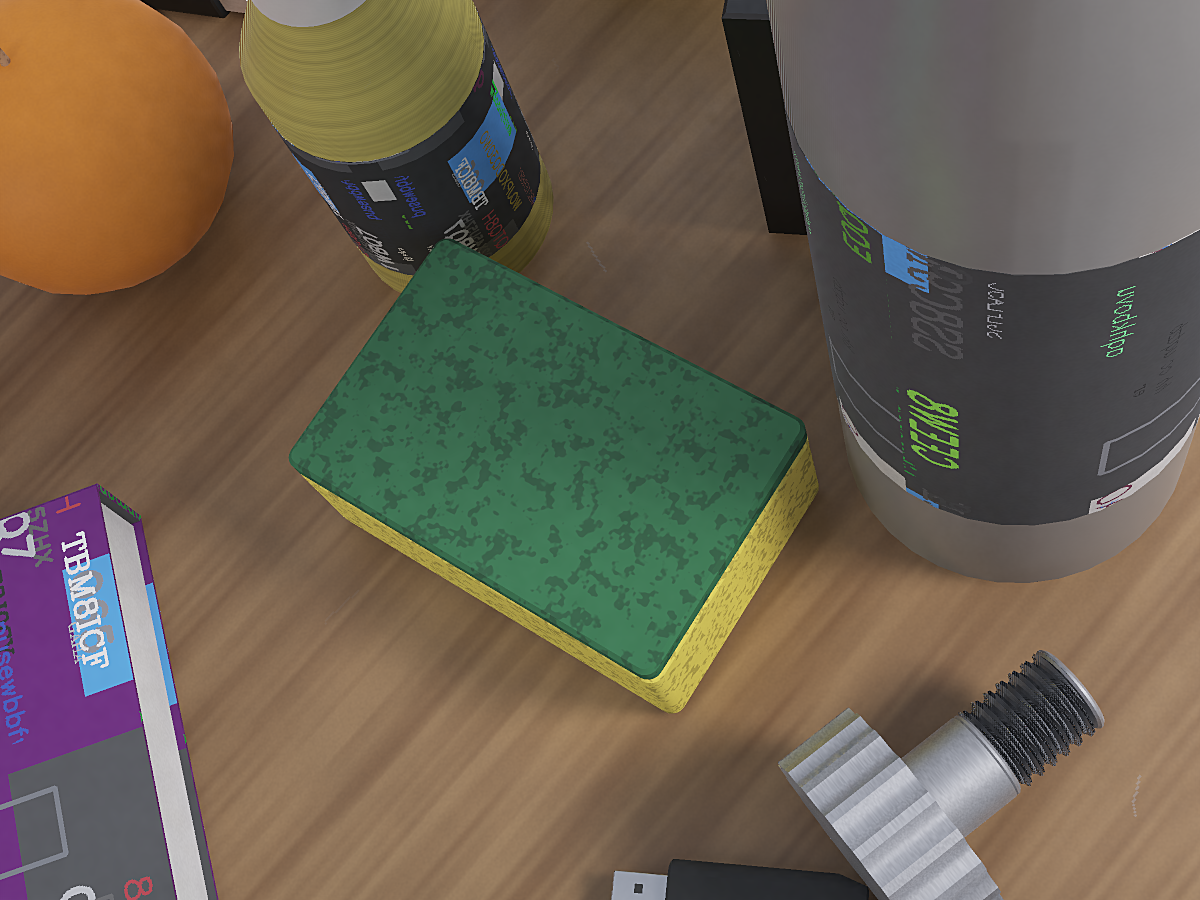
What is the depth value of the sponge at (562, 470)? Reply in plain English.

368 mm from the camera.

Work out how far the spot at pixel (941, 715) is from the camera's viewpoint. Reply in plain English.

Around 372 mm.

Give me the range from the camera to the spot at pixel (1155, 582). Reply in plain English.

Its depth is about 374 mm.

How much distance separates the camera from the bolt at (938, 782)? Reply in plain English.

It's about 334 mm away.

Compute the depth of the spot at pixel (425, 170) in camera coordinates. Reply in plain English.

It's about 377 mm away.

Any idea how far the sponge at (562, 470) is from the bolt at (938, 782)? Reply in plain English.

Roughly 100 mm.

The spot at pixel (648, 448) is it farther from camera than the spot at pixel (1137, 39)?

yes

